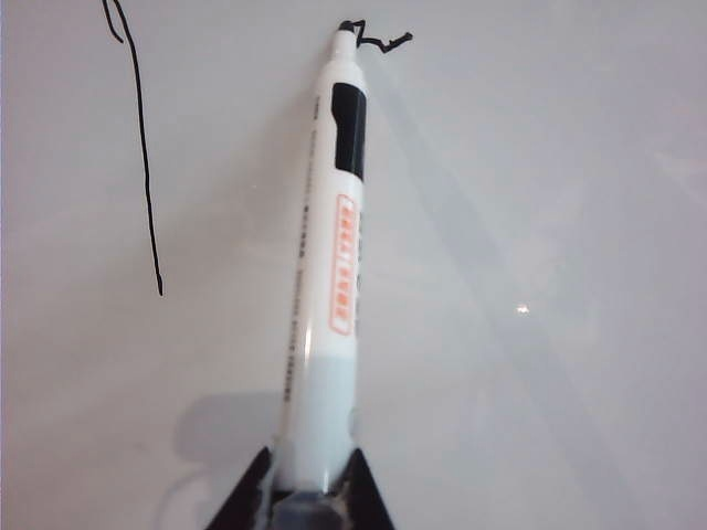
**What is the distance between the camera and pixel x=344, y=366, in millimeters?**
approx. 99 millimeters

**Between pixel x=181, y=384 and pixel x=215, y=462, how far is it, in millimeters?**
approx. 48 millimeters

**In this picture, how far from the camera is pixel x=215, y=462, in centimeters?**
approx. 25.5 centimeters

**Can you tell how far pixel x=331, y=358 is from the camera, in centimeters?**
approx. 9.8 centimeters

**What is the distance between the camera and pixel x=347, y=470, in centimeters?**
approx. 9.0 centimeters

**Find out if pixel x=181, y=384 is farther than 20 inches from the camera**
no

